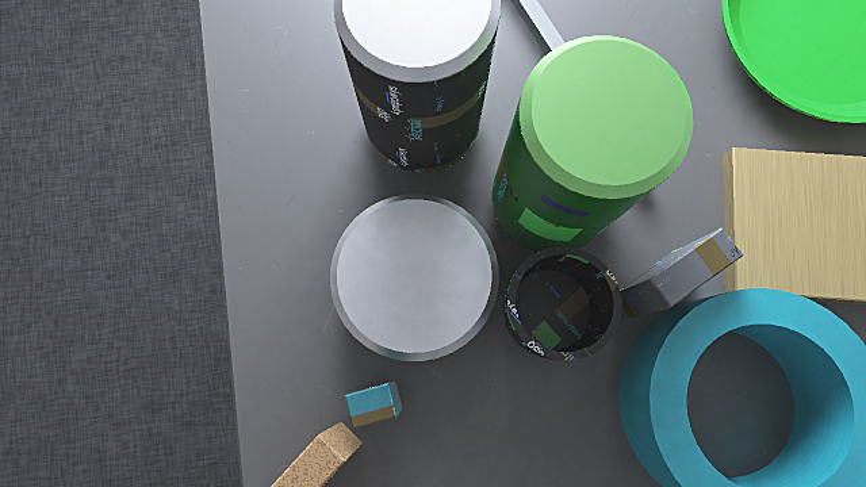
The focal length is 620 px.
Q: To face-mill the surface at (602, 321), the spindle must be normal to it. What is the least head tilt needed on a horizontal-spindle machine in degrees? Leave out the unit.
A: 3
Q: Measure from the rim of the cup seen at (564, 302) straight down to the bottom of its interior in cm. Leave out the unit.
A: 4
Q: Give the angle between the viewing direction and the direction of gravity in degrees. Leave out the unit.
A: 11
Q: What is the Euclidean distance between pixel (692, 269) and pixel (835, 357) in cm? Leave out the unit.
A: 8
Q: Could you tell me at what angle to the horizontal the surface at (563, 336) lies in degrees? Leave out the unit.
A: 0
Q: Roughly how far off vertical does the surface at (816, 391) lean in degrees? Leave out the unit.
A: 0
